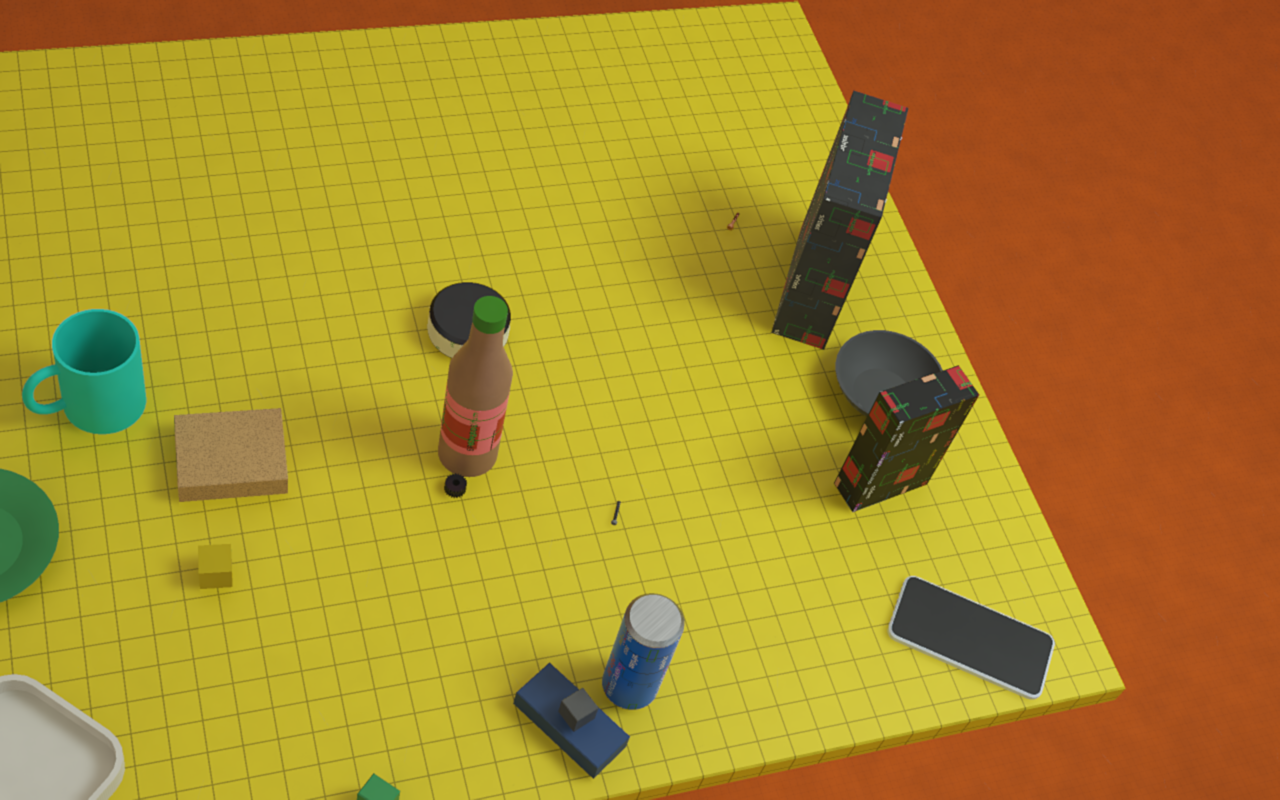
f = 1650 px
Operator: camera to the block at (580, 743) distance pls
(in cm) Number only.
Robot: 146
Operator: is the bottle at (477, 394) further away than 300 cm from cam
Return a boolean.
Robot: false
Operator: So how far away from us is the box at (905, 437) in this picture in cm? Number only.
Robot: 159
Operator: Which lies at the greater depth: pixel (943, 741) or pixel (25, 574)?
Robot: pixel (943, 741)
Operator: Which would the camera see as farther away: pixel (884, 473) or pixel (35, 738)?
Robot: pixel (884, 473)
